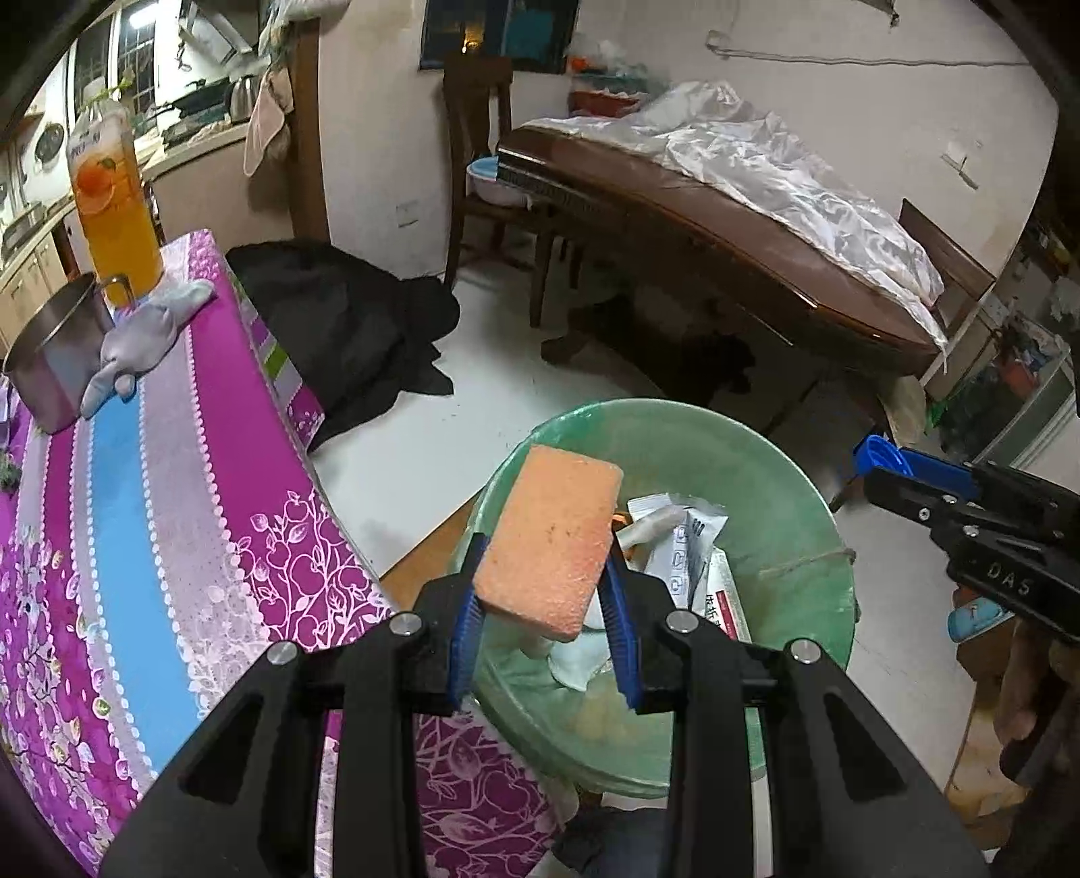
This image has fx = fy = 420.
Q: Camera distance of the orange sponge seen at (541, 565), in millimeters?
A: About 97 mm
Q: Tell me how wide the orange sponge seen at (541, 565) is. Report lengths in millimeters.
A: About 29 mm
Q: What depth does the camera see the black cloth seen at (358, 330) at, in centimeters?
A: About 111.3 cm
